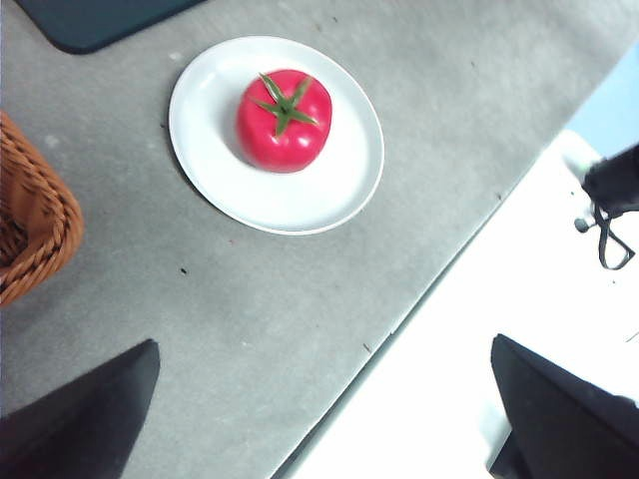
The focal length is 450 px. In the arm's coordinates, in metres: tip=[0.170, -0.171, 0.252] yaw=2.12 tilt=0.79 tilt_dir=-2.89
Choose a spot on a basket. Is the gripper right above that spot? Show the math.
Basket: pixel (41, 215)
Spot straight below the gripper: (238, 399)
Offset right in the picture ≈ -0.132 m
Offset up in the picture ≈ 0.101 m
Picture right, in the arm's axes = (cos(yaw), sin(yaw)) = (cos(2.12), sin(2.12)) = (-0.522, 0.853)
Picture up, in the arm's axes = (-sin(yaw), cos(yaw)) = (-0.853, -0.522)
Move = offset right · picture right + offset up · picture up = -0.132 · (-0.522, 0.853) + 0.101 · (-0.853, -0.522) = (-0.017, -0.165) m
New position = tip + move = (0.170, -0.171) + (-0.017, -0.165) = (0.153, -0.336) m
Length of the move = √((-0.017)² + (-0.165)²) = 0.166 m
Lined up (within 0.02 m)? 0.166 ≥ 0.02, so no
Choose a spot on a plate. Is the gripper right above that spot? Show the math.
Plate: pixel (316, 199)
Spot straight below the gripper: (238, 399)
Offset right in the picture ≈ 0.055 m
Offset up in the picture ≈ 0.165 m
Picture right, in the arm's axes = (cos(yaw), sin(yaw)) = (cos(2.12), sin(2.12)) = (-0.522, 0.853)
Picture up, in the arm's axes = (-sin(yaw), cos(yaw)) = (-0.853, -0.522)
Move = offset right · picture right + offset up · picture up = 0.055 · (-0.522, 0.853) + 0.165 · (-0.853, -0.522) = (-0.169, -0.039) m
New position = tip + move = (0.170, -0.171) + (-0.169, -0.039) = (0.001, -0.210) m
Length of the move = √((-0.169)² + (-0.039)²) = 0.173 m
Lined up (within 0.02 m)? 0.173 ≥ 0.02, so no
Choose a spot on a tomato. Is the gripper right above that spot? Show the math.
Tomato: pixel (285, 112)
Spot straight below the gripper: (238, 399)
Offset right in the picture ≈ 0.013 m
Offset up in the picture ≈ 0.198 m
Picture right, in the arm's axes = (cos(yaw), sin(yaw)) = (cos(2.12), sin(2.12)) = (-0.522, 0.853)
Picture up, in the arm's axes = (-sin(yaw), cos(yaw)) = (-0.853, -0.522)
Move = offset right · picture right + offset up · picture up = 0.013 · (-0.522, 0.853) + 0.198 · (-0.853, -0.522) = (-0.176, -0.092) m
New position = tip + move = (0.170, -0.171) + (-0.176, -0.092) = (-0.006, -0.263) m
Length of the move = √((-0.176)² + (-0.092)²) = 0.199 m
Lined up (within 0.02 m)? 0.199 ≥ 0.02, so no
